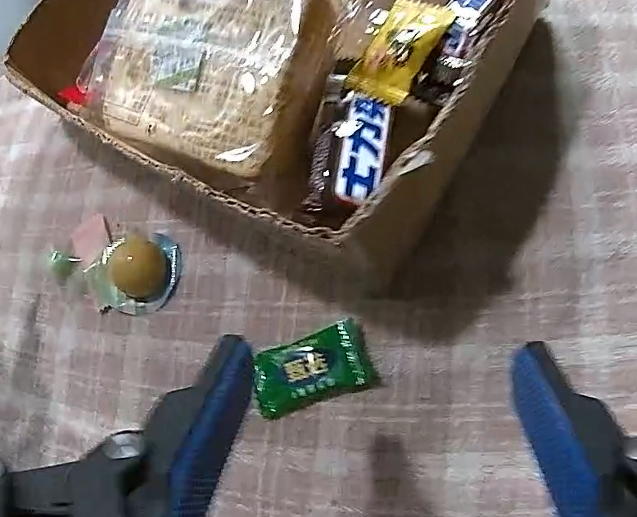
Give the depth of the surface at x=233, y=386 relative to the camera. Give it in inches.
Depth: 4.1 inches.
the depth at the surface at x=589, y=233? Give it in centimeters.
Depth: 17.0 centimeters.
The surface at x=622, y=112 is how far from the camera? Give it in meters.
0.179 meters.
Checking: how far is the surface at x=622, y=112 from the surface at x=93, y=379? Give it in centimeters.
26.7 centimeters
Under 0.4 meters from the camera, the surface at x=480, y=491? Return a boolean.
True
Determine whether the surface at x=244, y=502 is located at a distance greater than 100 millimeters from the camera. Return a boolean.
True
